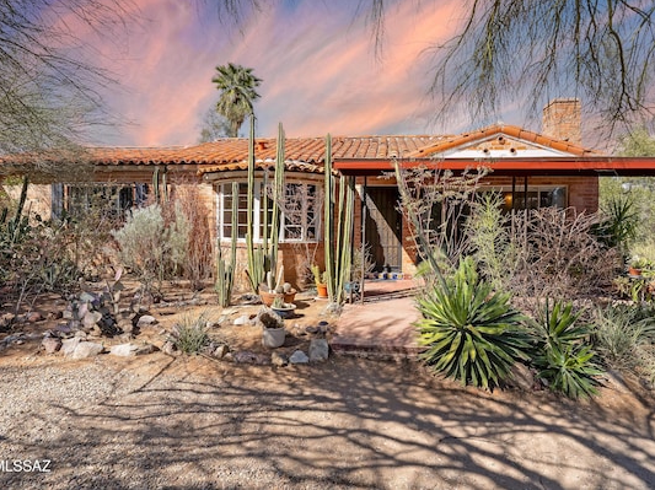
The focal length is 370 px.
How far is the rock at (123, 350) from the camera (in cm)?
522.7
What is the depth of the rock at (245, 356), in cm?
519.5
